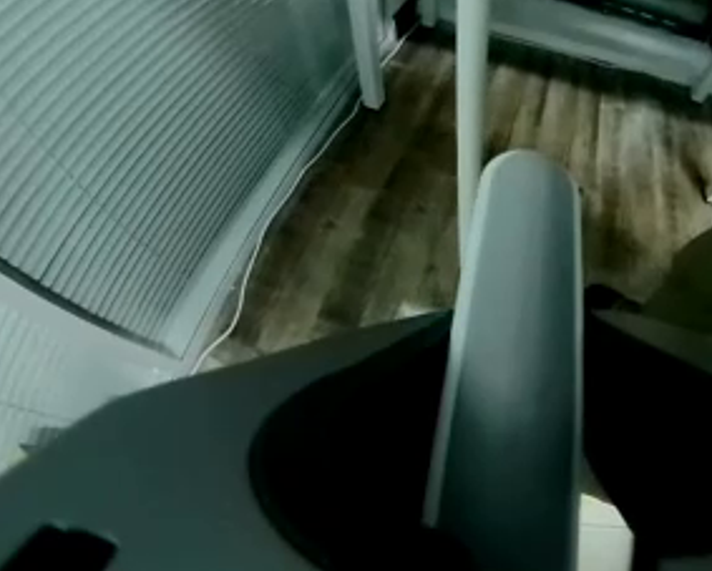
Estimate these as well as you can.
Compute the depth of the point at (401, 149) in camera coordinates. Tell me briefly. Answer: Roughly 103.5 cm.
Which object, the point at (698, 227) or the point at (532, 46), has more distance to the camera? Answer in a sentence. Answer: The point at (532, 46) is further.
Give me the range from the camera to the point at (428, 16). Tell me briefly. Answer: Roughly 117.2 cm.
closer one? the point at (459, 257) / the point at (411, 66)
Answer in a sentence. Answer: The point at (459, 257) is the nearer one.
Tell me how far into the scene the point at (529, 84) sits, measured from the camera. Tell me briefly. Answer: About 104.8 cm from the camera.
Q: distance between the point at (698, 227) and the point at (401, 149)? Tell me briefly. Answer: Best guess: 91.4 cm.
